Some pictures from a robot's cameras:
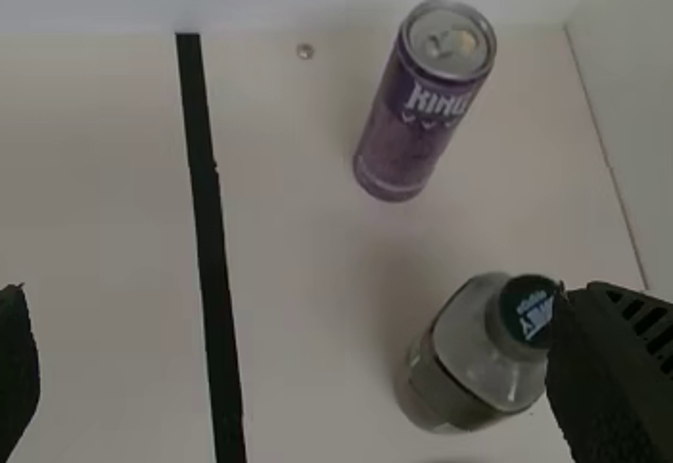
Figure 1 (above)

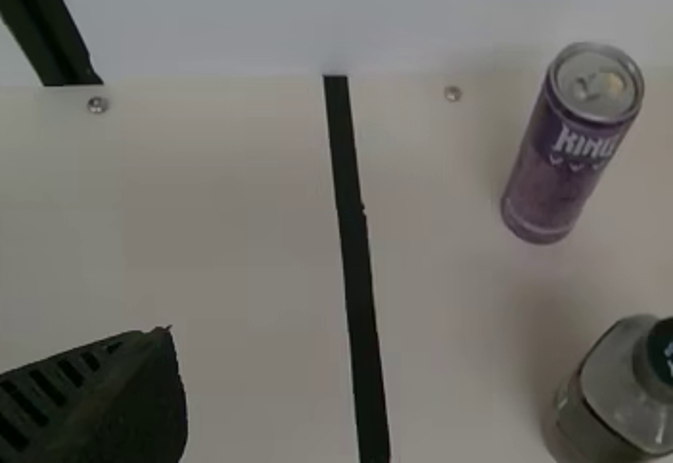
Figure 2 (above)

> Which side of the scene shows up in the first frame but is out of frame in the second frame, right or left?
right
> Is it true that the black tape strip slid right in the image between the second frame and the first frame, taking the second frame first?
no
